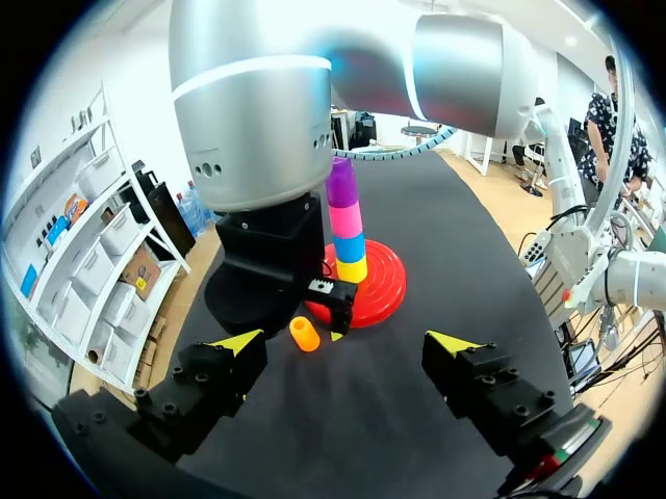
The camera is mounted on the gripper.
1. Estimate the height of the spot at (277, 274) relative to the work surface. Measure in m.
0.189 metres
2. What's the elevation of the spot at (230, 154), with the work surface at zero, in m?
0.274 metres
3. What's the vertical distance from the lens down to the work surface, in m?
0.295 metres
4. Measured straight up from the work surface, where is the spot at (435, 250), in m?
0.000 metres
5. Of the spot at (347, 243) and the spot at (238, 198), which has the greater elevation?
the spot at (238, 198)
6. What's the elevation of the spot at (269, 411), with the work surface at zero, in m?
0.000 metres
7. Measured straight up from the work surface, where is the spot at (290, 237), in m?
0.215 metres
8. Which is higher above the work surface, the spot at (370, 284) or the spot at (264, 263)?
the spot at (264, 263)
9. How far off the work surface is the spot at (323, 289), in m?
0.144 metres
